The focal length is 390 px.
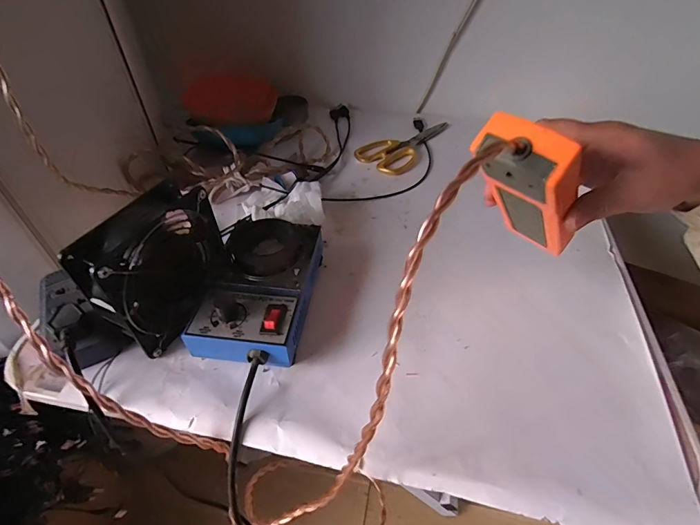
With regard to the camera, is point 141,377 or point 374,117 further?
point 374,117

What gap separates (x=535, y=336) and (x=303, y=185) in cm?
31.3

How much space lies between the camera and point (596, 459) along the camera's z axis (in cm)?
29.6

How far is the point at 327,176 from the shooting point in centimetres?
56.8

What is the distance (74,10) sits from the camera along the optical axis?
43.2cm

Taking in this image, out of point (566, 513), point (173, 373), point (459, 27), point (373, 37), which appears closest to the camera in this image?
point (566, 513)

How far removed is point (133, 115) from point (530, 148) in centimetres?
50.8

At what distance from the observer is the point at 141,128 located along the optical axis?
534 millimetres

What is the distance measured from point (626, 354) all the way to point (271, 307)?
1.056ft

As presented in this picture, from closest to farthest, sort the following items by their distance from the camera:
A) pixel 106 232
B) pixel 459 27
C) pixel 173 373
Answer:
pixel 106 232 < pixel 173 373 < pixel 459 27

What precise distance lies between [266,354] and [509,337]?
22.5 cm

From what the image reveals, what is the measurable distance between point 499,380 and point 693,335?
475mm

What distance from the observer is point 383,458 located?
0.297 m

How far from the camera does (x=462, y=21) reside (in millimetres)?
596

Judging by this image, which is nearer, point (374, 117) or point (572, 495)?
point (572, 495)

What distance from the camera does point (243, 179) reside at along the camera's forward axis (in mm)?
513

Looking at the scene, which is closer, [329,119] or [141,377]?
[141,377]

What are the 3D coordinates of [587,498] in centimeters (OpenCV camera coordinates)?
(16.5, 16.5, 27.6)

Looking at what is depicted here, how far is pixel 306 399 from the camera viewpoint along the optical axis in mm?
331

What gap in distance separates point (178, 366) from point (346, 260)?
0.664 feet

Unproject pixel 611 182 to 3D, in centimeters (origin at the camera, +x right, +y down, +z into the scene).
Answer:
(18.6, -5.7, 28.1)

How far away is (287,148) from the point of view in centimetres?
61.0

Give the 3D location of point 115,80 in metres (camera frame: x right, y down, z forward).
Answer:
(-0.290, -0.226, 0.489)
